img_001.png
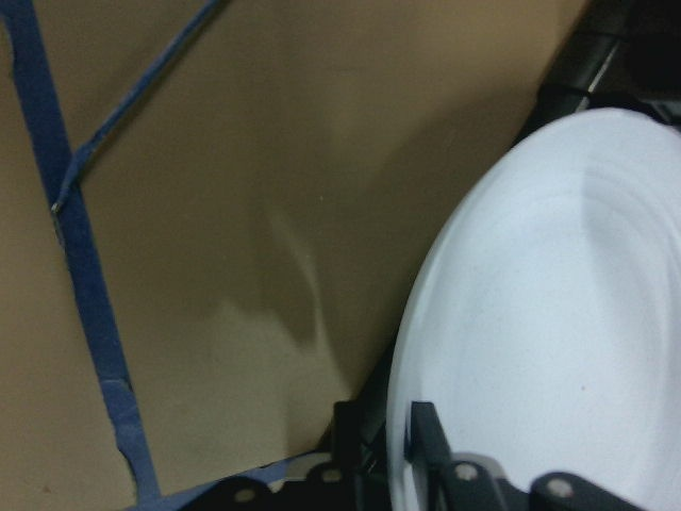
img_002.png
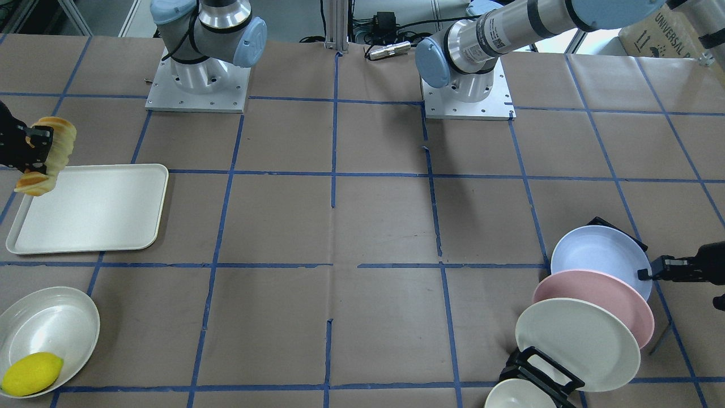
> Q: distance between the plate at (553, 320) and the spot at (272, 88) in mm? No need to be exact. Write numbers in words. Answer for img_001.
one hundred thirty-eight millimetres
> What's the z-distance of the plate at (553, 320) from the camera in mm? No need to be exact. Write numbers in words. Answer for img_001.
one hundred ninety-six millimetres
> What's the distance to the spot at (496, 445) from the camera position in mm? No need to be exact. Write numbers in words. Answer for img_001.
one hundred eighty-six millimetres
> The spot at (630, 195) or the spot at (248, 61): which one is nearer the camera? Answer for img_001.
the spot at (248, 61)
